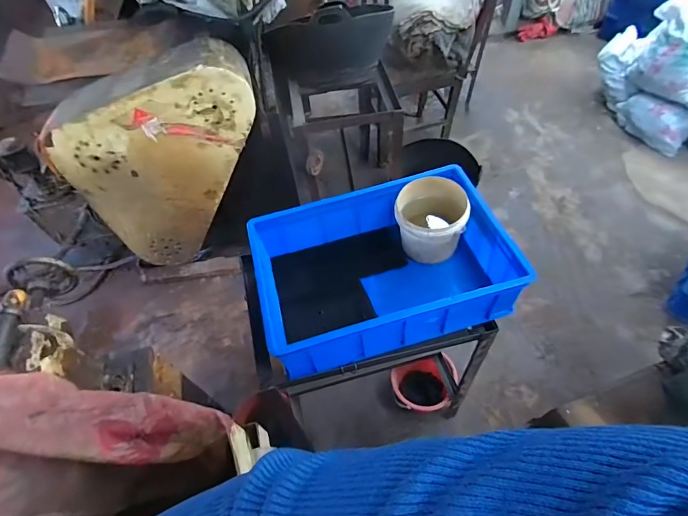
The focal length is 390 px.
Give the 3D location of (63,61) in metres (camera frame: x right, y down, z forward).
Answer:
(-0.826, -0.578, 1.141)

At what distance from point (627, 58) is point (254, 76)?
6.994ft

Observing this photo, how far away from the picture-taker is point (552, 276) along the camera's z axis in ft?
5.400

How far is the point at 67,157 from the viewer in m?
1.076

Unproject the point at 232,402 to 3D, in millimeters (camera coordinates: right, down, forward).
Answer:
(-422, 546, 1467)

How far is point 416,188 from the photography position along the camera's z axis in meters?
0.884

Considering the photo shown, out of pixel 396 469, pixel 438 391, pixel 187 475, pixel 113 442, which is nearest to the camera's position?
pixel 396 469

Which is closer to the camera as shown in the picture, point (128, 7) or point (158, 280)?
point (128, 7)

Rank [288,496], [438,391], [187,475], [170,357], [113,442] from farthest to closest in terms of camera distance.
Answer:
[170,357], [438,391], [187,475], [113,442], [288,496]

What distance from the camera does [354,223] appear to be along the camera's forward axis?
96.5cm

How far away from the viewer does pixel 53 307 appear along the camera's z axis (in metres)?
1.648

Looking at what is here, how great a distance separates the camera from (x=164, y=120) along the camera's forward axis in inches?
41.76

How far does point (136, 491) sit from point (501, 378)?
3.871 feet

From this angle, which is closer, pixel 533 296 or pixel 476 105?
pixel 533 296

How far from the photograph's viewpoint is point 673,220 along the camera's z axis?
178.3cm

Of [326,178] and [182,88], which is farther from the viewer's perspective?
[326,178]

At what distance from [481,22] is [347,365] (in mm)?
1511

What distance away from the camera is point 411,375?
4.732 ft

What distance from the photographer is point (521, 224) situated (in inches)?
70.65

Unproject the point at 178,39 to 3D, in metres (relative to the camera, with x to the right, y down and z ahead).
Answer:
(-0.458, -0.608, 1.076)

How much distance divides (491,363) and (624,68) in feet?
6.194

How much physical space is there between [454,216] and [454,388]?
61.8 cm

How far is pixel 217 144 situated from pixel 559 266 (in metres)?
1.444
